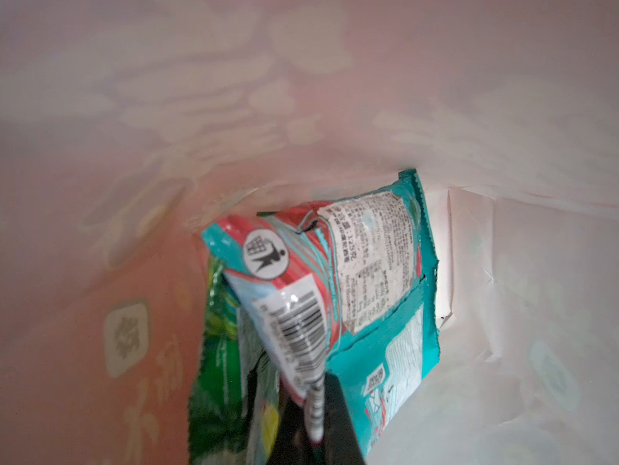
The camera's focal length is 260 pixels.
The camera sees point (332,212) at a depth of 94 millimetres.
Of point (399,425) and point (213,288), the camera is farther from point (399,425).
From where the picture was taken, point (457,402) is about 193 millimetres away.
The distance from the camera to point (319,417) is 68 millimetres.
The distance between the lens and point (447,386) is 201 millimetres.
